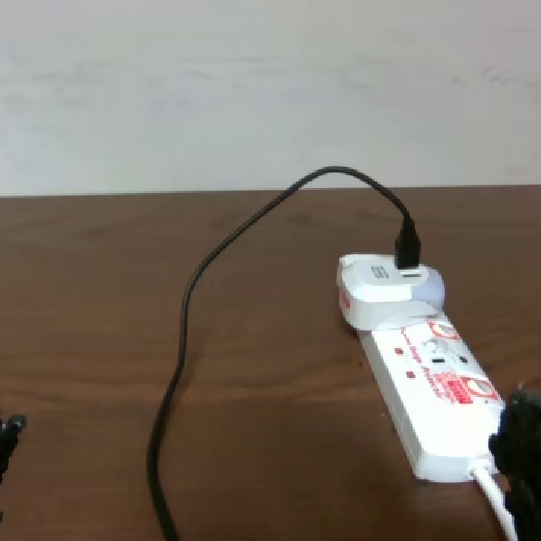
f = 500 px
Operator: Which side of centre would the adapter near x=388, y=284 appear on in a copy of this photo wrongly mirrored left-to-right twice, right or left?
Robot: right
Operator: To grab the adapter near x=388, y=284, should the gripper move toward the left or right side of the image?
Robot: right
